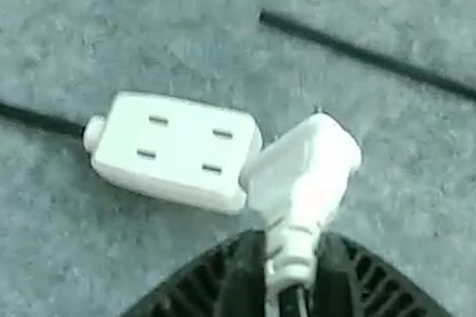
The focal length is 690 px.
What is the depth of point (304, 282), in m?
0.118
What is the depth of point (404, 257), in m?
0.227
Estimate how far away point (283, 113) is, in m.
0.242
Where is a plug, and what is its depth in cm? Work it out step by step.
Position in the image: (180, 151)
Opposite edges: (159, 197), (181, 99)
Span in the image = sqrt((181 - 159)^2 + (197 - 99)^2) = 100 px
Physical span: about 3.1 cm
Depth = focal length * physical span / span in the image = 690 * 3.1 / 100 = 21.4 cm
